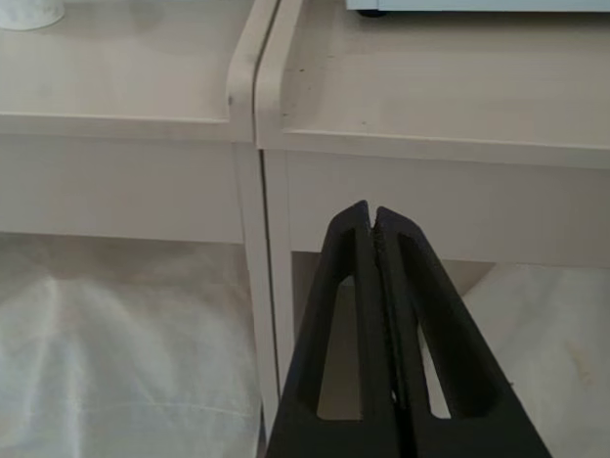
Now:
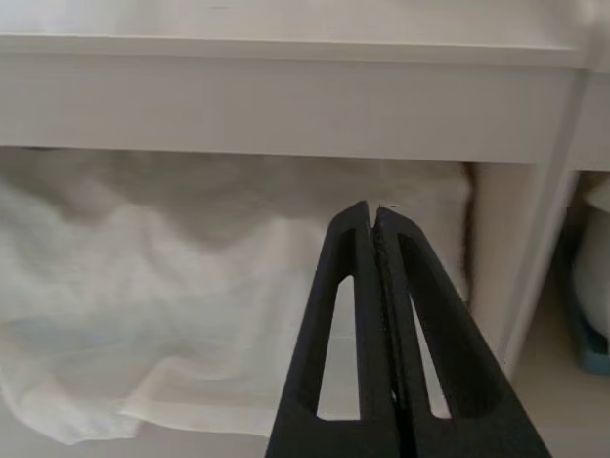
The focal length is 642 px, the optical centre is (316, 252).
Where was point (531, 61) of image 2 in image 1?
[185, 134]
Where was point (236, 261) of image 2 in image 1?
[7, 323]
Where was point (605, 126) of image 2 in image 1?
[302, 206]
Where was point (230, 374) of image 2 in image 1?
[16, 442]
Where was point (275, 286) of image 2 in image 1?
[51, 350]
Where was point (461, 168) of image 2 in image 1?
hidden
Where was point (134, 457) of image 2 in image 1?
out of view
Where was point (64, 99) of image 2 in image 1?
out of view
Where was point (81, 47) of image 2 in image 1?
out of view
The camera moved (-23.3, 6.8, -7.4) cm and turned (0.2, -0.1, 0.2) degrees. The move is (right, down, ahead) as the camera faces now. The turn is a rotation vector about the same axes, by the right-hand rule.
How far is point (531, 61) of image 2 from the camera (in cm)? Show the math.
Same point in image 1: (185, 134)
Lens distortion: small
With the camera's turn undone = (185, 134) rotated by (-0.2, 0.1, -0.2) degrees = (186, 137)
Parallax in x = 186 - 531 = -345 px
Pixels from centre = 186 - 316 = -130 px
Depth = (focal length × move right - pixels from centre × move ahead) / parallax = (642 × (-23.3) - (-130) × (-7.4)) / (-345) = (-14958.6 - 962) / (-345) = -15920.6 / (-345) = 46.1 cm
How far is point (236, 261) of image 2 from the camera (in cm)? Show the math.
Same point in image 1: (7, 323)
Lens distortion: small
With the camera's turn undone = (7, 323) rotated by (-0.2, 0.1, -0.2) degrees = (9, 326)
Parallax in x = 9 - 236 = -227 px
Pixels from centre = 9 - 316 = -307 px
Depth = (focal length × move right - pixels from centre × move ahead) / parallax = (642 × (-23.3) - (-307) × (-7.4)) / (-227) = (-14958.6 - 2271.8) / (-227) = -17230.4 / (-227) = 75.9 cm
